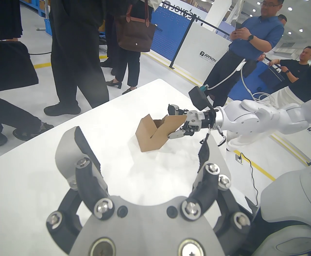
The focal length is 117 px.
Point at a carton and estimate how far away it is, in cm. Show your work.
Pixel: (150, 135)
Opposite edges: (145, 116), (168, 137)
Size in the image = sqrt((168 - 145)^2 + (137 - 116)^2) = 31 px
Physical size ≈ 10.0 cm
Depth = focal length * physical size / size in the image = 117 * 10.0 / 31 = 37.7 cm
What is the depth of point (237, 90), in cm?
271.1
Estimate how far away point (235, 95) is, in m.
2.766
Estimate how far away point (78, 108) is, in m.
1.126
